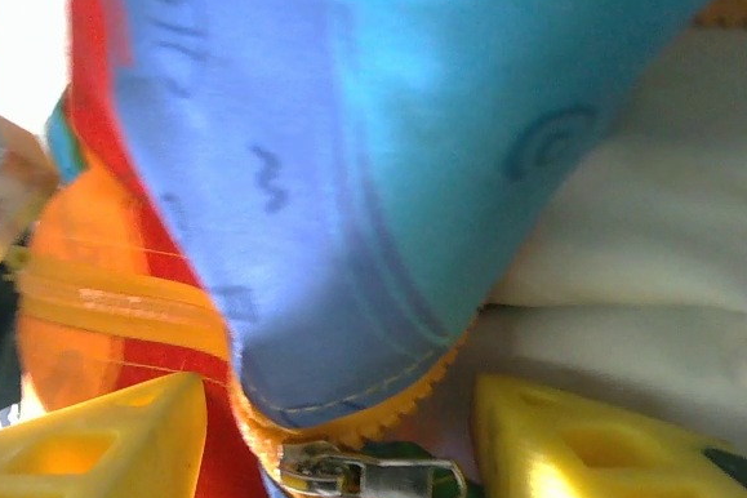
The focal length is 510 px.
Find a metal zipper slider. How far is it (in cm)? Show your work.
Pixel: (367, 476)
Endpoints: (280, 463), (465, 491)
Size in the image = √((465 − 280)² + (491 − 463)²) = 187 px
Real size ≈ 3.0 cm
Depth = focal length × real size ÷ size in the image = 510 × 3.0 ÷ 187 = 8.2 cm
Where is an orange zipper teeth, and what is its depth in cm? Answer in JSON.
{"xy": [401, 403], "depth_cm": 8.3}
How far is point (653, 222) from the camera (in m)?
0.075
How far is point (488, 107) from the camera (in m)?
0.061
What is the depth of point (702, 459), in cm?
6.2
